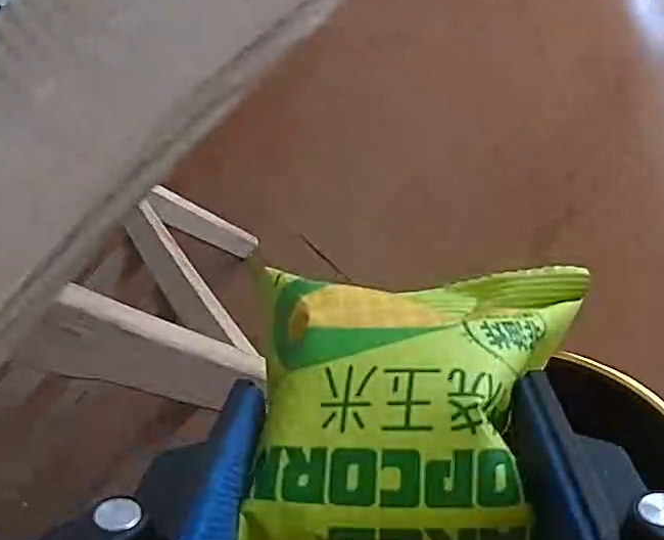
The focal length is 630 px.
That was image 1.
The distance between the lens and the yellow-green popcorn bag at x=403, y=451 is 10.4cm.
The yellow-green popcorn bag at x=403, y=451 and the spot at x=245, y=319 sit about 69.0cm from each other.
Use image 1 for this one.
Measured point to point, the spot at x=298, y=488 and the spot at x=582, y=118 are 70.6cm apart.
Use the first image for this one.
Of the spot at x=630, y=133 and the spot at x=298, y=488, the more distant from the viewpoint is the spot at x=630, y=133.
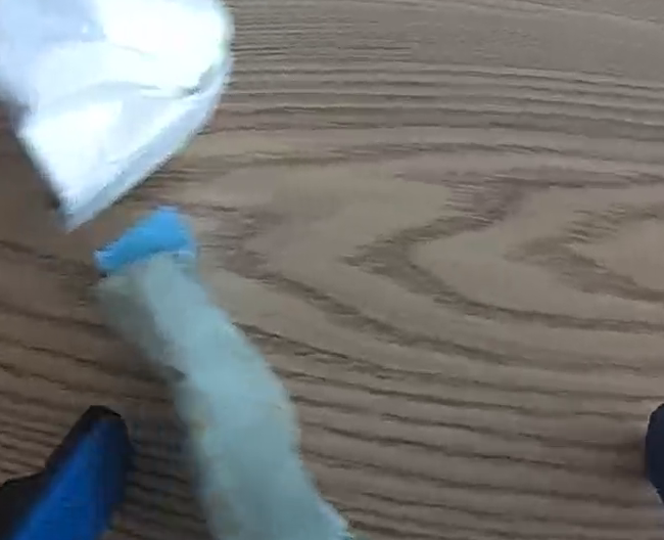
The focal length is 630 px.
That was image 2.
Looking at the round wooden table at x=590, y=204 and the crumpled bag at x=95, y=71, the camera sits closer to the crumpled bag.
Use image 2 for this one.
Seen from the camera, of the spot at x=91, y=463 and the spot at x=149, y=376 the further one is the spot at x=149, y=376.
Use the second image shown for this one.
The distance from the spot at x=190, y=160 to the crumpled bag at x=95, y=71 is 4.5cm.
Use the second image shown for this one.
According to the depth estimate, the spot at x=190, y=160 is 15.6cm from the camera.
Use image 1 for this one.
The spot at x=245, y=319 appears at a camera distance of 78.3cm.
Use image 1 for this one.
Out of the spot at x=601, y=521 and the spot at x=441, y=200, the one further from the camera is the spot at x=441, y=200.
